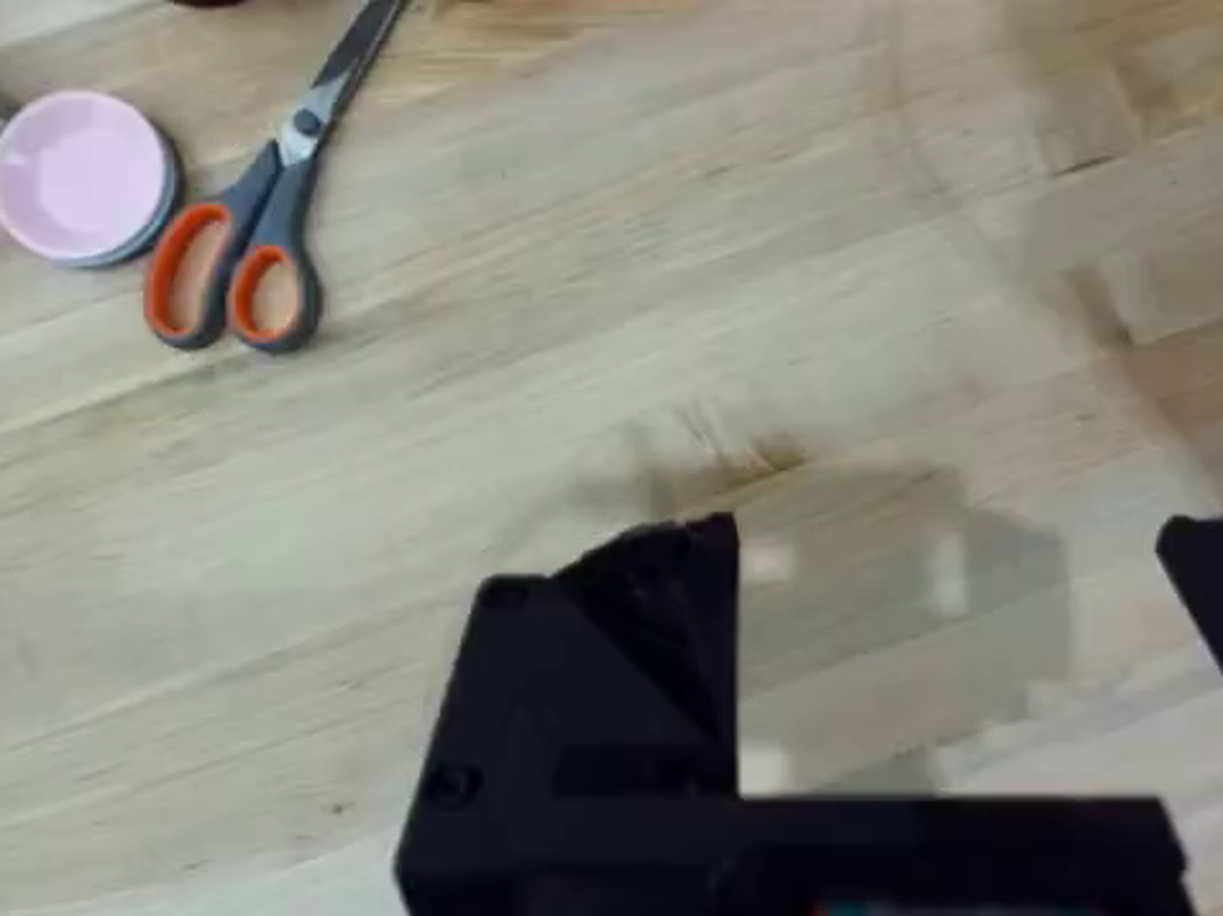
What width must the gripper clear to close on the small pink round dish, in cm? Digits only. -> 8.6
